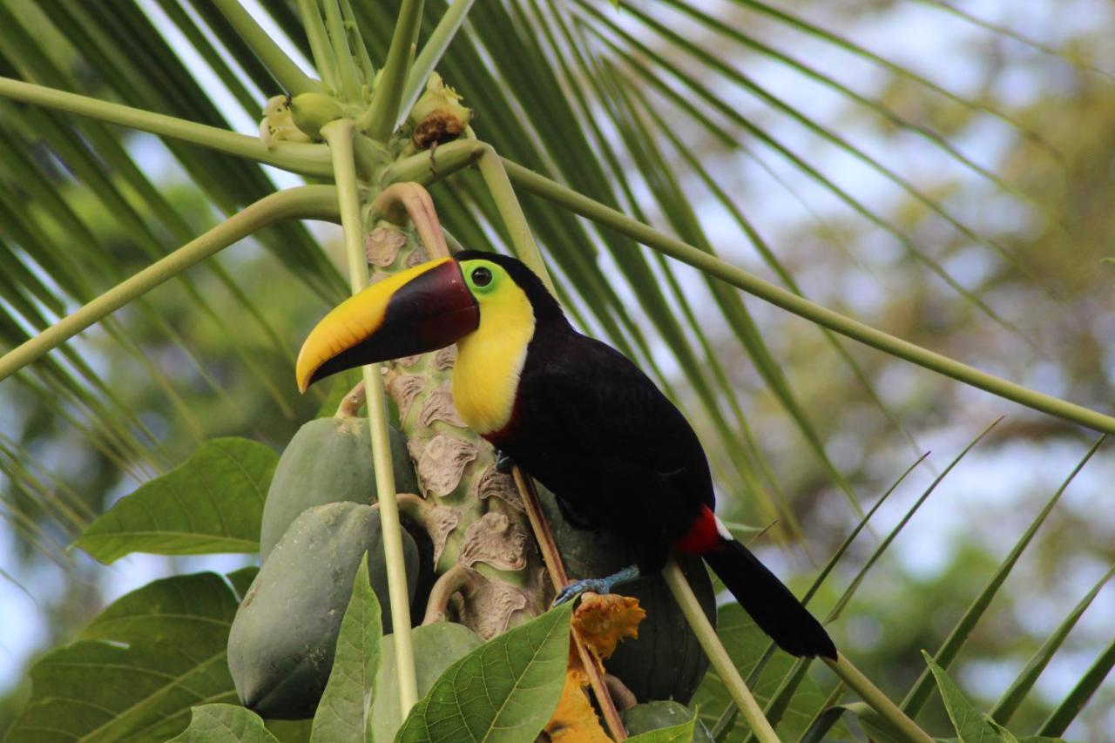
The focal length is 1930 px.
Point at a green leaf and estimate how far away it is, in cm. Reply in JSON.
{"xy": [989, 592], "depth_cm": 140.0}
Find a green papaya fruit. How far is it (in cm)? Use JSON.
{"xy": [307, 607], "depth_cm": 141.9}
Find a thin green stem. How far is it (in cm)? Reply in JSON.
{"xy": [375, 413], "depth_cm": 141.9}
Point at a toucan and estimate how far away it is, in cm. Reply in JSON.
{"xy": [564, 420], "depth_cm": 162.7}
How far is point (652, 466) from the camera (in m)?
1.66
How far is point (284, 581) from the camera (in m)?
1.43
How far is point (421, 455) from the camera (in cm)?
153.8
